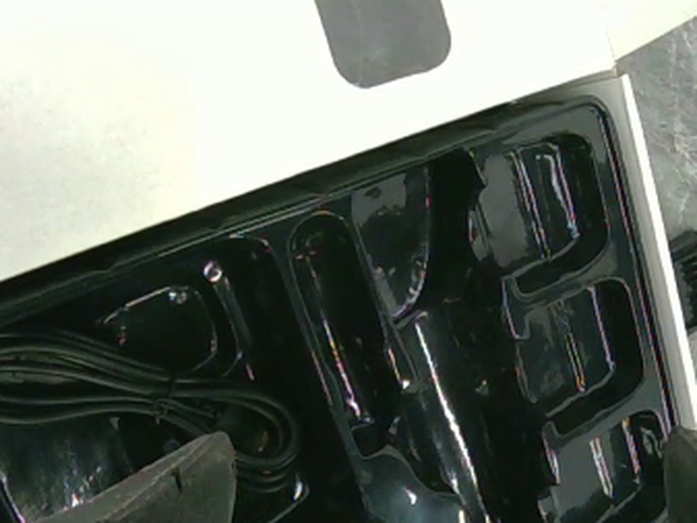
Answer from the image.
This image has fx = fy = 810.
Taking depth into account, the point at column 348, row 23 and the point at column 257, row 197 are 0.058 metres apart.
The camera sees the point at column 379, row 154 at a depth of 0.265 metres.
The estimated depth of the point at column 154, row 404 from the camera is 0.257 metres.
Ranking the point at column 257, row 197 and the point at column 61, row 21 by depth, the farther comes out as the point at column 257, row 197.
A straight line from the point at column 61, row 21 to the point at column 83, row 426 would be 0.119 metres long.
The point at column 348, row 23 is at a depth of 0.250 metres.
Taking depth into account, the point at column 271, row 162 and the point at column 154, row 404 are 0.084 metres apart.
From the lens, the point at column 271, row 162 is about 0.240 metres away.
